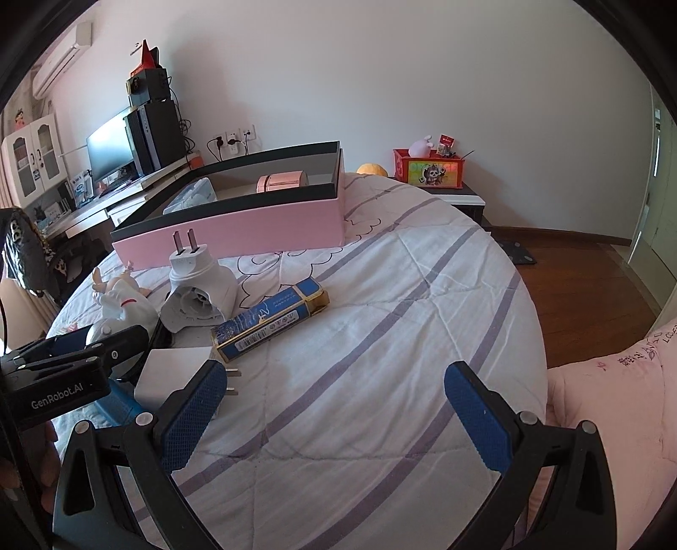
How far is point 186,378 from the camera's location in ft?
0.388

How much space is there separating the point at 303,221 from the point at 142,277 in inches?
7.88

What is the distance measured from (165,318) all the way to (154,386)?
0.205 feet

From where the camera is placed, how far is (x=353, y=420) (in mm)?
112

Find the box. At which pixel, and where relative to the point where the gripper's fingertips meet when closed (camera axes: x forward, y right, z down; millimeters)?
(237,229), offset (96, -90, -93)

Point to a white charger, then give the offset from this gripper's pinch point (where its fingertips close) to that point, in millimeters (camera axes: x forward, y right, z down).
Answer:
(178, 377), offset (-10, -86, 11)

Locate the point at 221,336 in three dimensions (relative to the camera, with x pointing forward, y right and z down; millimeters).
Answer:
(150, -69, 29)

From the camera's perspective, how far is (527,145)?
1082 millimetres

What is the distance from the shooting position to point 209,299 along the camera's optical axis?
0.163 m

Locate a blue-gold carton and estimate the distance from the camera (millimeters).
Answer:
[271, 320], 156 millimeters

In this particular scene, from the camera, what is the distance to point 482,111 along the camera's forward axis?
3.322 feet

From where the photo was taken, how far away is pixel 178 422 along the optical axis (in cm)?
6.6

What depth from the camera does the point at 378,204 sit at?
0.292 m

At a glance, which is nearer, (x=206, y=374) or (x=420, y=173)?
(x=206, y=374)

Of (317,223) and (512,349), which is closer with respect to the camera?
(512,349)

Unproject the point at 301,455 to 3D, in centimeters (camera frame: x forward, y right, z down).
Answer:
(10.1, -1.5, 7.5)

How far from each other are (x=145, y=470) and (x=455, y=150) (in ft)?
5.238

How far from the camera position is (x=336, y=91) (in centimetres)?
103.8

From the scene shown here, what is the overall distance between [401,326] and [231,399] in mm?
108

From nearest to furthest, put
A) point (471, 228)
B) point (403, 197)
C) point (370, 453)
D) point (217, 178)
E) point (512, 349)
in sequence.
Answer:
point (370, 453), point (512, 349), point (471, 228), point (403, 197), point (217, 178)
